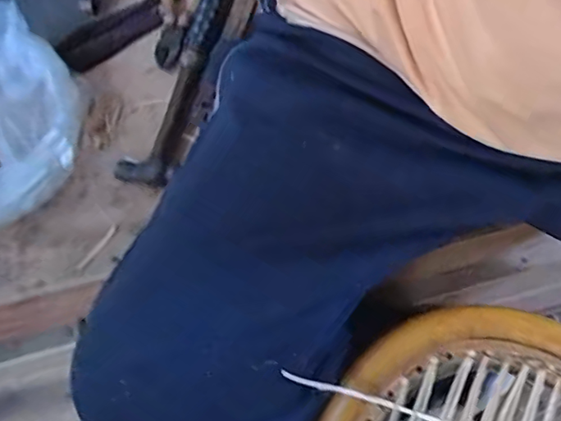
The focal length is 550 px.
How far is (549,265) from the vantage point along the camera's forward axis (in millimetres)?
543

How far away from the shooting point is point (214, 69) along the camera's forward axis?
510mm

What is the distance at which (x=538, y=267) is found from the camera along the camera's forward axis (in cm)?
54.5

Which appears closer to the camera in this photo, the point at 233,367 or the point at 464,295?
the point at 233,367

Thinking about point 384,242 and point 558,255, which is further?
point 558,255

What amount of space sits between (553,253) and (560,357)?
20.0 centimetres

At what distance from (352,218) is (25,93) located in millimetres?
284

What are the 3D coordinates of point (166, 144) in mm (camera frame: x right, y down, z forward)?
(-93, -54, 469)

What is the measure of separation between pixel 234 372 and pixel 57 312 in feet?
0.605

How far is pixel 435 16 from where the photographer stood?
285 millimetres

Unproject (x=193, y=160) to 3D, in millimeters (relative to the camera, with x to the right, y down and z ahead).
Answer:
(-57, -33, 376)

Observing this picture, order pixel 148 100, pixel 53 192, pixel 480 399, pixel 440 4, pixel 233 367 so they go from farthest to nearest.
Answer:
1. pixel 148 100
2. pixel 53 192
3. pixel 480 399
4. pixel 233 367
5. pixel 440 4

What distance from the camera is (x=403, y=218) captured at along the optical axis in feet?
1.133

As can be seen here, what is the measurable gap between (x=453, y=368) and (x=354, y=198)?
155 mm

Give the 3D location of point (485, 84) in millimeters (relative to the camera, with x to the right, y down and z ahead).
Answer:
(111, -67, 288)

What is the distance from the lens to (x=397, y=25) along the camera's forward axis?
1.020ft

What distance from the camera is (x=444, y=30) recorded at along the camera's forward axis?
0.284m

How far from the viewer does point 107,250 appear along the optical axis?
0.433 meters

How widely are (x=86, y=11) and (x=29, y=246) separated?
0.854 feet

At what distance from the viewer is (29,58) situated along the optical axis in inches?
18.70

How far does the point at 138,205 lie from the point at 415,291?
26.5cm

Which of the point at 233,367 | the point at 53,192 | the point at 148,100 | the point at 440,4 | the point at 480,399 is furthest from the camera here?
the point at 148,100

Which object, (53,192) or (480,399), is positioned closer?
(480,399)
